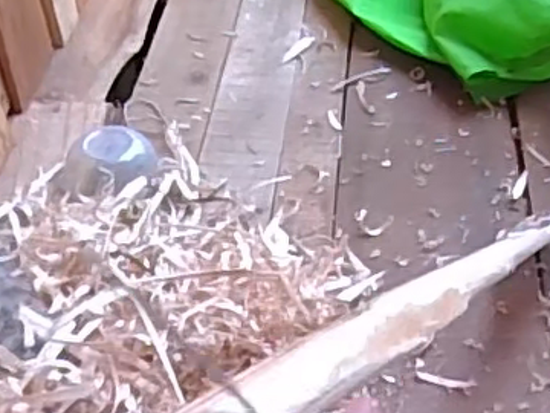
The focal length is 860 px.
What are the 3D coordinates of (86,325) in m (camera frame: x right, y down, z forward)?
(-0.142, 0.090, 0.689)

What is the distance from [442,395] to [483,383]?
0.129ft

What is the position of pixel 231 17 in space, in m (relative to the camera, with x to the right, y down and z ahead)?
(-0.055, -0.247, 1.138)

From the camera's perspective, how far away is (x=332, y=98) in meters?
1.005

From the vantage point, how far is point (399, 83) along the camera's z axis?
101.5cm

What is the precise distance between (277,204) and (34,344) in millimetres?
285

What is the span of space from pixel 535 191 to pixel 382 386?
0.952ft

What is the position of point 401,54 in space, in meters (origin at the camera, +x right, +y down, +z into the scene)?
(0.157, -0.190, 1.055)

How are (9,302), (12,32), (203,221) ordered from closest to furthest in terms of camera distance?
(9,302) → (203,221) → (12,32)

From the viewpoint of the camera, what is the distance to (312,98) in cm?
100.6

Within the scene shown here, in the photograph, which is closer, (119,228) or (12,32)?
(119,228)

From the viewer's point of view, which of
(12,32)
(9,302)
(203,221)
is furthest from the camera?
(12,32)

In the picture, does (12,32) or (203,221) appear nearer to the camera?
(203,221)

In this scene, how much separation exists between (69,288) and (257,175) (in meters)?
0.239

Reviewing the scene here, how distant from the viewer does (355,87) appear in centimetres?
101.1

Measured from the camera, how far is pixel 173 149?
93.6 centimetres

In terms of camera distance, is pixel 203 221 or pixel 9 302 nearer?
pixel 9 302

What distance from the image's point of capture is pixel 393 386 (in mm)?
709

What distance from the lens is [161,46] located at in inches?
43.31

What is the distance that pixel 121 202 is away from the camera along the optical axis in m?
0.849

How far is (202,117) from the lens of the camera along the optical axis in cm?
98.4

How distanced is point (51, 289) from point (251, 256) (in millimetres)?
165

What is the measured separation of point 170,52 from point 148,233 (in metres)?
0.358
